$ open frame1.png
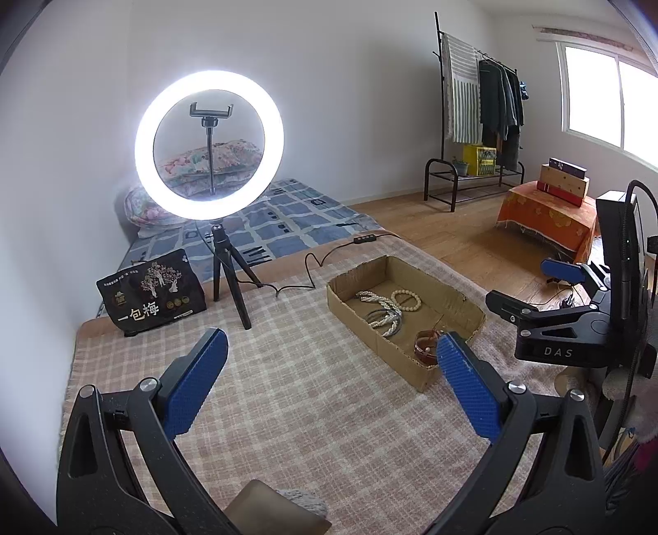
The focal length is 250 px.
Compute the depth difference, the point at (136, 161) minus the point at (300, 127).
roughly -4.2 ft
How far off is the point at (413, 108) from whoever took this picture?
roughly 6.1 ft
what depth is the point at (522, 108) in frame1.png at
roughly 5.3 ft
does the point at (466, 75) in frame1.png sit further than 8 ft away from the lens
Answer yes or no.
no
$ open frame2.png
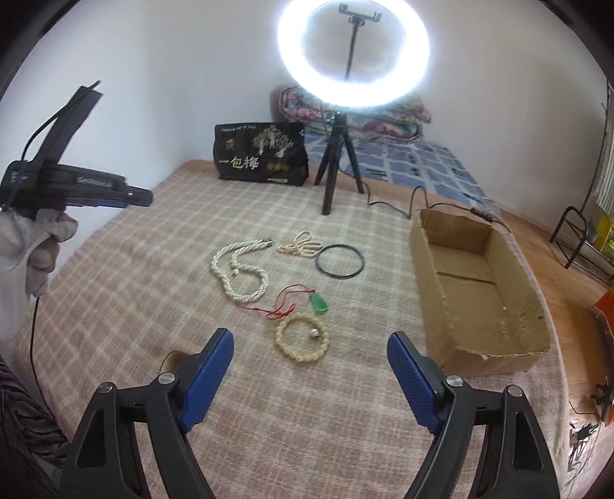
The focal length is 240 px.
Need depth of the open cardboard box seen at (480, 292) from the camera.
roughly 1.0 ft
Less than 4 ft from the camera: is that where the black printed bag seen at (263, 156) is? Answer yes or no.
yes
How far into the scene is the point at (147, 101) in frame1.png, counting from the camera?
roughly 3.3 ft
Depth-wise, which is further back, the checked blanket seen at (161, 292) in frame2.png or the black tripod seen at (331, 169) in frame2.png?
the black tripod
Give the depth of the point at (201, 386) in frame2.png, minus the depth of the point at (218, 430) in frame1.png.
-0.7 ft
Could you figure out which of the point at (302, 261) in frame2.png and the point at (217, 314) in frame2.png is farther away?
the point at (302, 261) in frame2.png
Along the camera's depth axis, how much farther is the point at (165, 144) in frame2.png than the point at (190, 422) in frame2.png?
roughly 1.5 ft
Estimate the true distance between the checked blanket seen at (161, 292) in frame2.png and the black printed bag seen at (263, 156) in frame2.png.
roughly 1.2 ft
